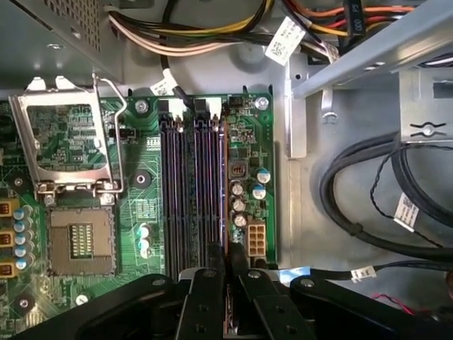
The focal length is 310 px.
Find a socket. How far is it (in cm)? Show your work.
Position in the image: (78, 235)
Opposite edges: (81, 209), (81, 274)
Size in pixels = 274 - 209 = 65 px
Real size ≈ 4.0 cm
Depth = focal length * real size / size in pixels = 310 * 4.0 / 65 = 19.1 cm
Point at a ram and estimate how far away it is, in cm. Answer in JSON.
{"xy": [224, 193], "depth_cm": 17.8}
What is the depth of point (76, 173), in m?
0.179
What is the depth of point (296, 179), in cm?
20.1
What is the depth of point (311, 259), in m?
0.203
